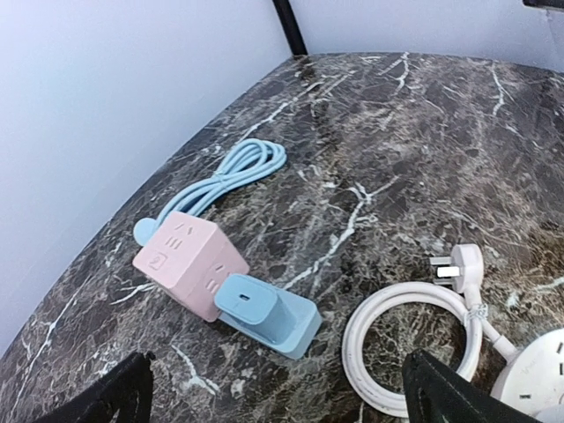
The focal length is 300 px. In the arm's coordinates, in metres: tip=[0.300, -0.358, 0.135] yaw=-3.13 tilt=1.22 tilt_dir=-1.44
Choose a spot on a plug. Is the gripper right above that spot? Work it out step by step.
Plug: pixel (189, 257)
Where the gripper would land: (339, 409)
Error right in the image ≈ -0.079 m
Error up in the image ≈ 0.095 m
Image right, in the arm's axes = (cos(yaw), sin(yaw)) = (cos(-3.13), sin(-3.13)) = (-1.000, -0.012)
Image up, in the arm's axes = (-sin(yaw), cos(yaw)) = (0.012, -1.000)
Move = error right × image right + error up × image up = -0.079 × (-1.000, -0.012) + 0.095 × (0.012, -1.000) = (0.080, -0.094) m
Goal = tip + move = (0.300, -0.358) + (0.080, -0.094) = (0.380, -0.452) m
Length of the move = √(0.080² + (-0.094)²) = 0.123 m
Lined up (within 0.02 m)? 0.123 ≥ 0.02, so no
